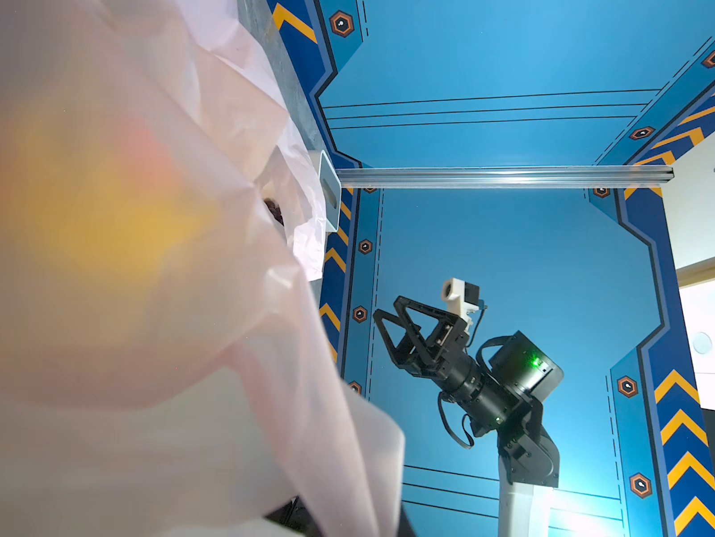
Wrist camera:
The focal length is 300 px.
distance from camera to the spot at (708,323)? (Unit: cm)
roughly 177.6 cm
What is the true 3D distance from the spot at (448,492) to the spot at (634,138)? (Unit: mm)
roughly 932 mm
